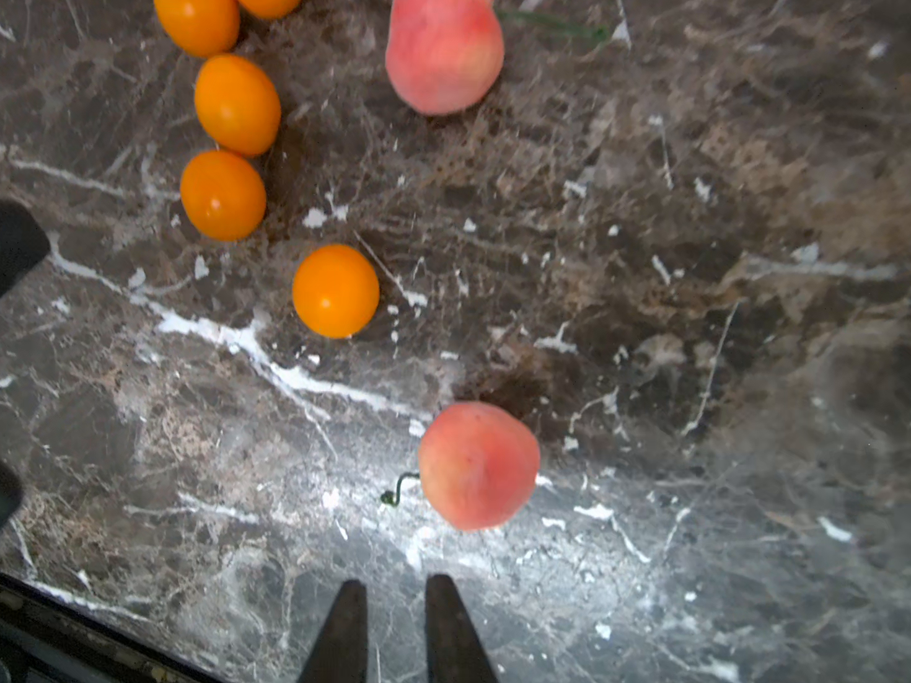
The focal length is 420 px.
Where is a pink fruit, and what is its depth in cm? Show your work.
Location: (445, 51)
Edges: (386, 54), (504, 54)
Size in the image = 504 - 386 = 118 px
Physical size ~ 3.9 cm
Distance from the camera = focal length * physical size / size in the image = 420 * 3.9 / 118 = 13.9 cm
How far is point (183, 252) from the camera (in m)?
0.20
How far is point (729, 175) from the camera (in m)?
0.14
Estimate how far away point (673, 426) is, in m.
0.15
